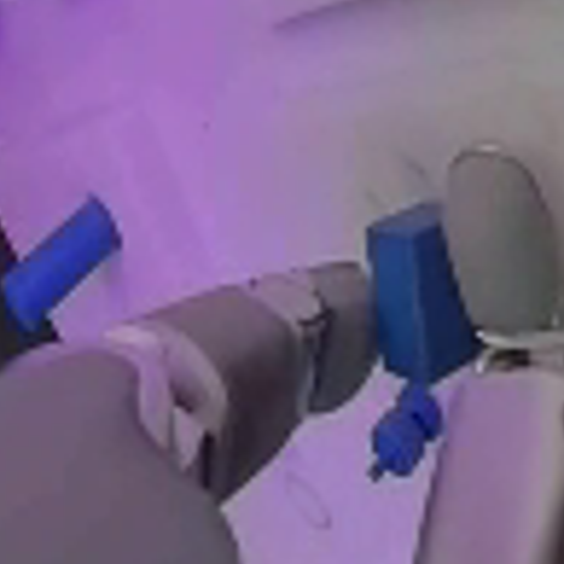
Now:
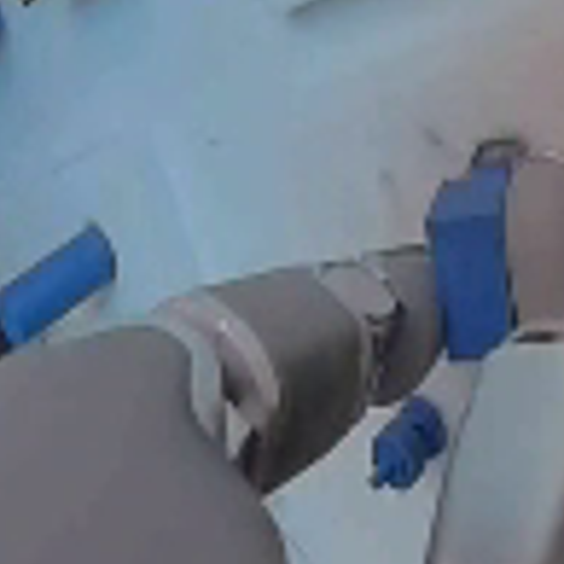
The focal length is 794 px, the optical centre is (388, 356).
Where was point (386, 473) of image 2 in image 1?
[386, 462]
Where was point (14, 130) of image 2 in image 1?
[15, 90]
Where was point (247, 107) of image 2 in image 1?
[236, 99]
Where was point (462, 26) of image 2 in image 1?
[445, 54]
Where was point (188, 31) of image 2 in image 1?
[173, 21]
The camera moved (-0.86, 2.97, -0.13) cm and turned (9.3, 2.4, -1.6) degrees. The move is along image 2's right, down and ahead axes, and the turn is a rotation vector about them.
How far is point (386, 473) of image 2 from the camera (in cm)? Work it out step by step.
Same point in image 1: (386, 462)
Lens distortion: too large to triangulate
Estimated depth ≈ 19.5 cm
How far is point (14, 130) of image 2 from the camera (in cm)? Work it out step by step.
Same point in image 1: (15, 90)
Lens distortion: too large to triangulate
Estimated depth ≈ 28.7 cm
